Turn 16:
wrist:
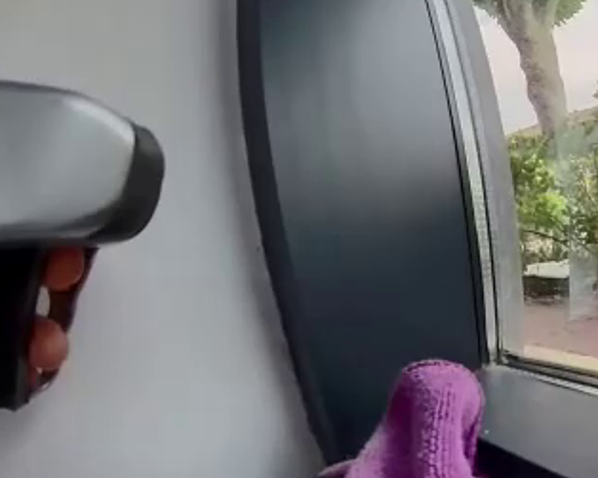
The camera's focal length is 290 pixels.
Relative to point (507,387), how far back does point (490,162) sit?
About 3.8 cm.
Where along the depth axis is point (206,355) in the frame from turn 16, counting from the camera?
About 13.8 cm.
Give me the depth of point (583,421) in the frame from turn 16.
About 6.4 cm.
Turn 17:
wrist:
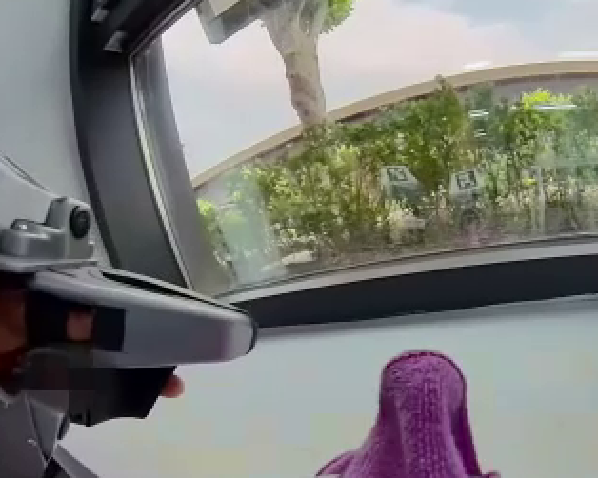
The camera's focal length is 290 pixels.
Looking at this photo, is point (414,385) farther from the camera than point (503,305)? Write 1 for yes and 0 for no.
0
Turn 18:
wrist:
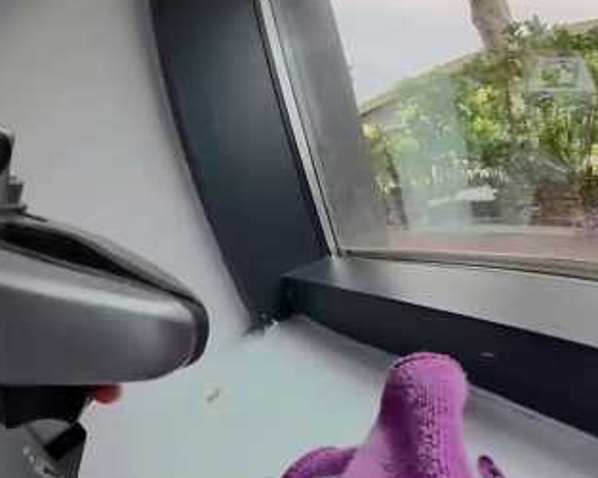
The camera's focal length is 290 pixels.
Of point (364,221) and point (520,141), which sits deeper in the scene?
Point (364,221).
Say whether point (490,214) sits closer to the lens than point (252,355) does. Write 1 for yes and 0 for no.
1
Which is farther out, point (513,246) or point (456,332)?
Point (513,246).
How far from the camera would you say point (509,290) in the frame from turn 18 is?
About 13.0 cm.
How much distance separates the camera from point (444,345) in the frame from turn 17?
About 21.8 cm.
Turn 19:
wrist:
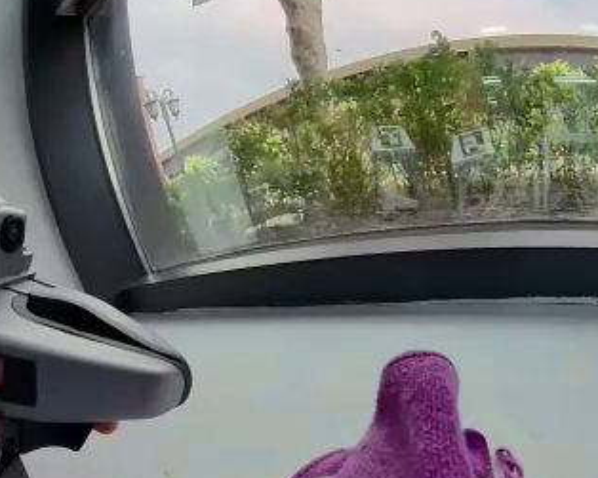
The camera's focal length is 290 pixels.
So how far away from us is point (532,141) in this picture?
About 22.8 cm.
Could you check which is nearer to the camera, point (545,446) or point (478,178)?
Point (545,446).
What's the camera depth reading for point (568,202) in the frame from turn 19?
About 21.2 cm.
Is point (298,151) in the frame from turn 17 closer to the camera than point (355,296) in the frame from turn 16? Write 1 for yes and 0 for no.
0
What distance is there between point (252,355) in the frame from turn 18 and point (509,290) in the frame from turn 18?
About 25.8 cm.
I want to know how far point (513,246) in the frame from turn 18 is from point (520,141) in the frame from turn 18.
About 7.5 cm.
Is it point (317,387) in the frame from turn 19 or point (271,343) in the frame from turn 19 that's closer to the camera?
Point (317,387) in the frame from turn 19.
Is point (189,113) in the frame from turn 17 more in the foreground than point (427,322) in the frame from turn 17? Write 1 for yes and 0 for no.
0
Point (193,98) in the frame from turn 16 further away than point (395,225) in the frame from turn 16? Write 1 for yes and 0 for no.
1
